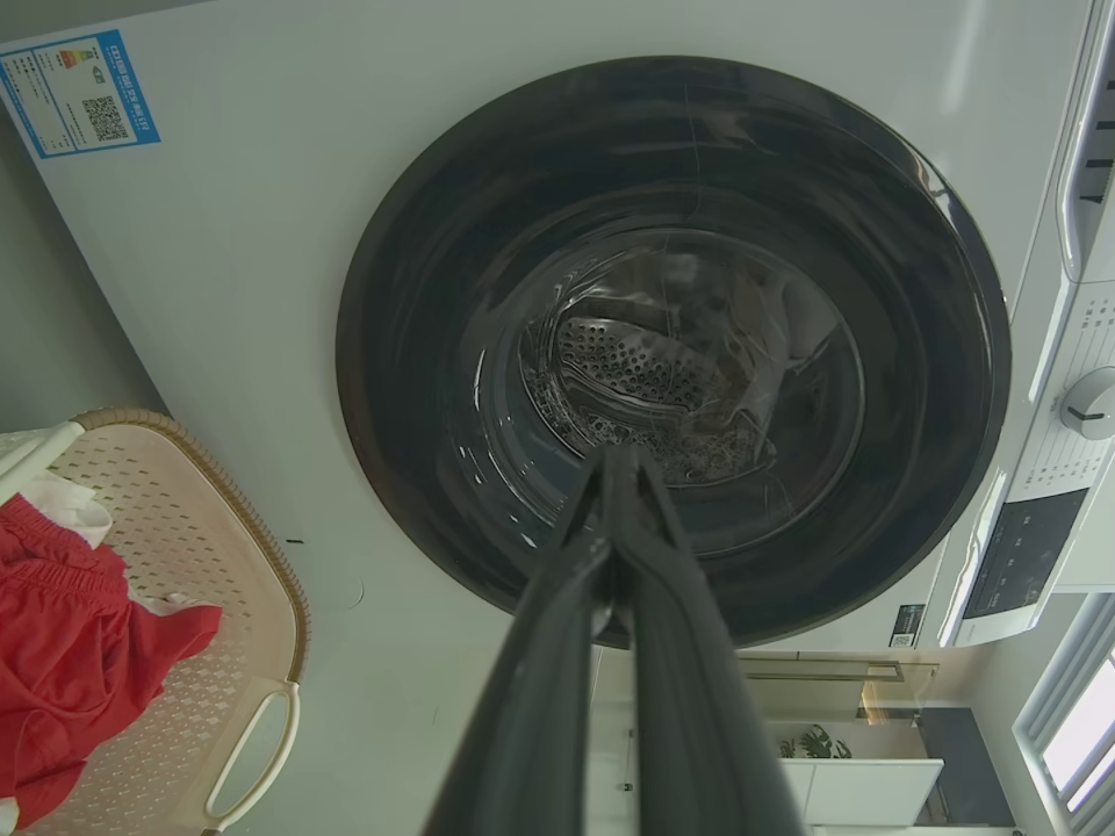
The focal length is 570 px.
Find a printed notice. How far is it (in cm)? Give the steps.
Position in the image: (69, 79)
Opposite edges: (64, 41), (87, 151)
Apparent size = √((87 − 64)² + (151 − 41)²) = 112 px
Real size ≈ 6.9 cm
Distance from the camera = focal length × real size / apparent size = 570 × 6.9 / 112 = 35.1 cm
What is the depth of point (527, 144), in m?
0.329
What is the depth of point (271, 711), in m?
0.464
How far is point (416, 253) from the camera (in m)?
0.367
